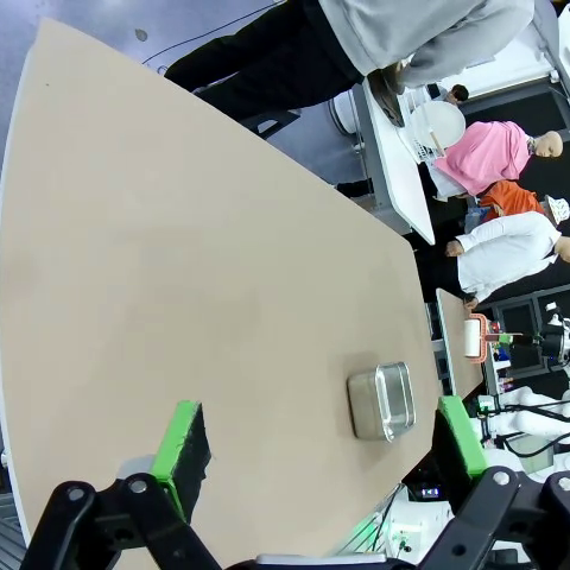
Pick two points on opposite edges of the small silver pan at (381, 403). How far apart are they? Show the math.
Physical size ≈ 11.6 cm
Edge pixels: (376, 367), (387, 440)
Size in the image = √((387 − 376)² + (440 − 367)²) = 74 px
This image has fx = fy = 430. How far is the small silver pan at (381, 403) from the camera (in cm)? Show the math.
Depth = focal length × physical size / size in the image = 430 × 11.6 / 74 = 67.4 cm
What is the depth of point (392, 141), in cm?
153.1
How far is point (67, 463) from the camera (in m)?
0.252
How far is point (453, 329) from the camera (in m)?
2.320
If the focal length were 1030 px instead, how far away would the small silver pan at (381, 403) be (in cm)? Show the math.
Depth = focal length × physical size / size in the image = 1030 × 11.6 / 74 = 161.5 cm
